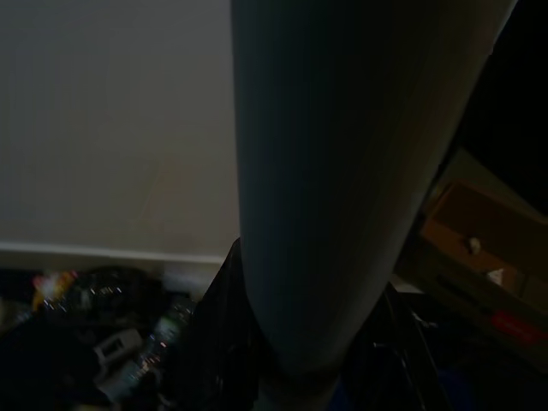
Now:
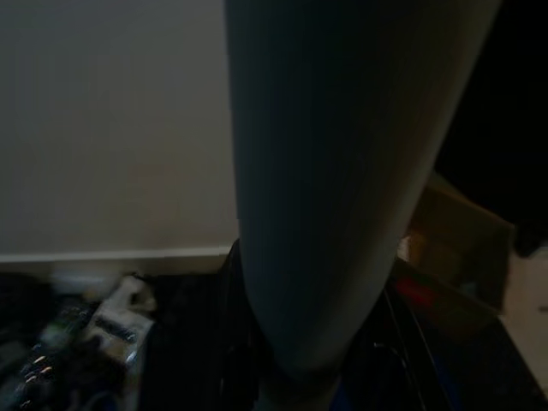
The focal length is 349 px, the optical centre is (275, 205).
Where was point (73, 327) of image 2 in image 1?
[181, 323]
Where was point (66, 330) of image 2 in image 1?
[176, 325]
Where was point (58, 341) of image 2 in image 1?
[170, 334]
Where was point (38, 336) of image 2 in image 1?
[153, 327]
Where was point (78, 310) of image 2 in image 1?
[186, 308]
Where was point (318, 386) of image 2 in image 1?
on the gripper
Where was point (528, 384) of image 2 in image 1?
out of view
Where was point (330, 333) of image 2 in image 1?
on the gripper
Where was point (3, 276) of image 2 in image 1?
[124, 270]
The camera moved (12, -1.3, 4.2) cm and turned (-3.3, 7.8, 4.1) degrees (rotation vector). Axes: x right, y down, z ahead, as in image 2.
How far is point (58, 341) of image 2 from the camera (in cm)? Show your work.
Same point in image 1: (170, 334)
Lens distortion: small
Corrected for the turn = (170, 334) rotated by (3.3, -7.8, -4.1) degrees = (128, 326)
Shift in x = 128 - 58 = 70 px
Pixels from centre = 128 - 275 = -147 px
Depth = (focal length * move right - pixels from centre * move ahead) / shift = (349 * 12 - (-147) * 4.2) / 70 = (4188 - (-617.4)) / 70 = 4805.4 / 70 = 68.6 cm
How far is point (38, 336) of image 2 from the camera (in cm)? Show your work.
Same point in image 1: (153, 327)
Lens distortion: small
Corrected for the turn = (153, 327) rotated by (3.3, -7.8, -4.1) degrees = (109, 322)
Shift in x = 109 - 38 = 71 px
Pixels from centre = 109 - 275 = -166 px
Depth = (focal length * move right - pixels from centre * move ahead) / shift = (349 * 12 - (-166) * 4.2) / 71 = (4188 - (-697.2)) / 71 = 4885.2 / 71 = 68.8 cm
